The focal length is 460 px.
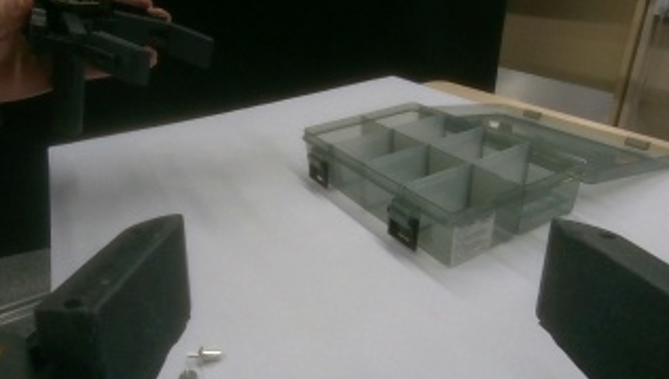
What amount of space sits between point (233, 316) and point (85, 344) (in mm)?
207

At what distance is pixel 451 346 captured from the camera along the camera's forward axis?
23.6 cm

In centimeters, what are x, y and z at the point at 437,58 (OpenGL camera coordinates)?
(21.3, 27.3, -97.6)

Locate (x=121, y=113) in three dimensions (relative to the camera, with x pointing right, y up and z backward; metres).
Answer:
(-0.294, 0.105, -0.629)

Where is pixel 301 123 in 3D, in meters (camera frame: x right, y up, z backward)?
(-0.039, 0.076, -0.542)

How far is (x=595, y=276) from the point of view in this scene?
2.79 inches

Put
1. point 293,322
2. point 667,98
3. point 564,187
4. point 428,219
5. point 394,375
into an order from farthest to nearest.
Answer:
point 667,98 > point 564,187 > point 428,219 > point 293,322 > point 394,375

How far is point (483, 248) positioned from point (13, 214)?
2.314 feet

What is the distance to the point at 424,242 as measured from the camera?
11.95 inches

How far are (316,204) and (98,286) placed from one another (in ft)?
1.006

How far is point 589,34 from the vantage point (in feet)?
3.712

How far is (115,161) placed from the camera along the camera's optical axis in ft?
1.542

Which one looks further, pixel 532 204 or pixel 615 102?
pixel 615 102

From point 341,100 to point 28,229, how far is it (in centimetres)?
53.4

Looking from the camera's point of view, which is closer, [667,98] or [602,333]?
[602,333]

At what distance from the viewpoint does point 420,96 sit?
605 mm

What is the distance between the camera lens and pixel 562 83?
1164 mm

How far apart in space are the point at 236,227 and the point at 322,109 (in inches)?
10.80

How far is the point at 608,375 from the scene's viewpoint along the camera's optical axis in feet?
0.225

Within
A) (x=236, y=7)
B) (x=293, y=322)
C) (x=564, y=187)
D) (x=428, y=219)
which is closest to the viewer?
(x=293, y=322)

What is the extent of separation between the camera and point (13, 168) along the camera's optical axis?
2.169 feet

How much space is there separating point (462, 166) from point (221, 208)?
0.192 meters

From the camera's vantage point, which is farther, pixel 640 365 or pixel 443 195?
pixel 443 195
